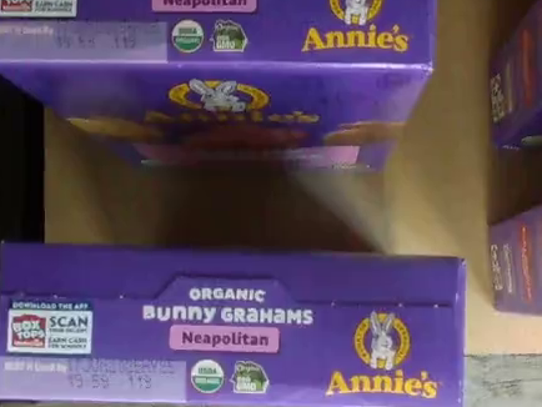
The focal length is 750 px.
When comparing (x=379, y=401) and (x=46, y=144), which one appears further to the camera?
(x=46, y=144)

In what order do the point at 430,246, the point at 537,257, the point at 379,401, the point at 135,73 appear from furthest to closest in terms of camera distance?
the point at 430,246 → the point at 537,257 → the point at 135,73 → the point at 379,401

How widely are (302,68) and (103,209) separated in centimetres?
23.2

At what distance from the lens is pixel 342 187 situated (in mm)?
422

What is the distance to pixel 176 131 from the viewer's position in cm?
31.1

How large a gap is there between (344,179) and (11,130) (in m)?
0.179

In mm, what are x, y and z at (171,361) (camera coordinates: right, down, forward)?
(-29, 46, 217)

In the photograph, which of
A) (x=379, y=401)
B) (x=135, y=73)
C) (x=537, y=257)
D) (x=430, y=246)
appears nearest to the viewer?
(x=379, y=401)

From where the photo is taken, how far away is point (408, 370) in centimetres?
21.2

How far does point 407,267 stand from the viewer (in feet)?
0.710

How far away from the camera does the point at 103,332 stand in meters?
0.219

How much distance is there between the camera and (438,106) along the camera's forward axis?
0.424 metres

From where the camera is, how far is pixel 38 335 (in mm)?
221

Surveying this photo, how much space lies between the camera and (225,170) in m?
0.410

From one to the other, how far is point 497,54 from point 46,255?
275 millimetres

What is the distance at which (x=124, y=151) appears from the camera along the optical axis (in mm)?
368

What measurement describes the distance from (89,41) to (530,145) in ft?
0.852

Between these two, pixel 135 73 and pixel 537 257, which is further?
pixel 537 257

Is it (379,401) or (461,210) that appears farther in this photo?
(461,210)

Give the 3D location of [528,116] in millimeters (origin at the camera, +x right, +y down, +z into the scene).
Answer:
(119, -40, 348)

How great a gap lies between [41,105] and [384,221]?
0.205 meters

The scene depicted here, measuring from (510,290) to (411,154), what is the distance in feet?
0.315

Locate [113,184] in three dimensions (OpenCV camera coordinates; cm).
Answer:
(-9.0, -1.1, 43.2)
